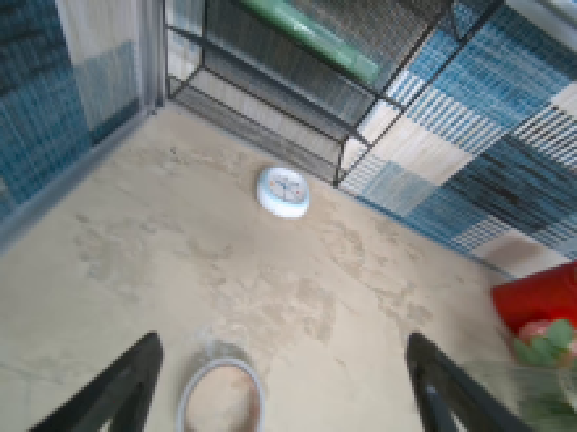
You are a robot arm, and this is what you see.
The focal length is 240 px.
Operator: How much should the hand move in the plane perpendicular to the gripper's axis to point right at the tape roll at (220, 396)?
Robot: left by 0.070 m, down by 0.198 m
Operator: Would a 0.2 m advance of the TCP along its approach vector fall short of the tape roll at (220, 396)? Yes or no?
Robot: no
